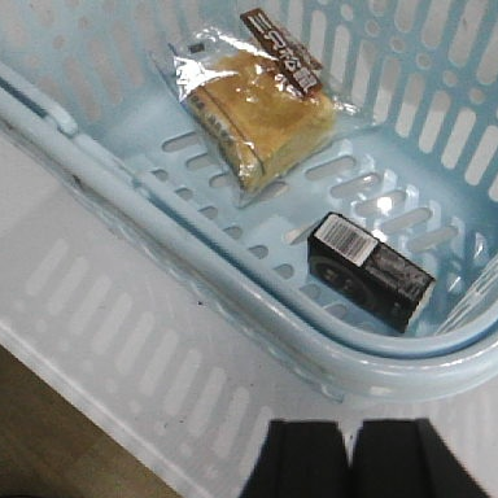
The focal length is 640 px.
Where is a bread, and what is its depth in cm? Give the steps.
Pixel: (266, 126)
Edge pixels: (225, 57), (298, 161)
Size in pixels = √((298 - 225)² + (161 - 57)²) = 127 px
True size ≈ 7.8 cm
Depth = focal length × true size / size in pixels = 640 × 7.8 / 127 = 39.3 cm
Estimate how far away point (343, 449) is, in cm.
10.3
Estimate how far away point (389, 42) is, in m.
0.382
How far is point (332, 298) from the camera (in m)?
0.402
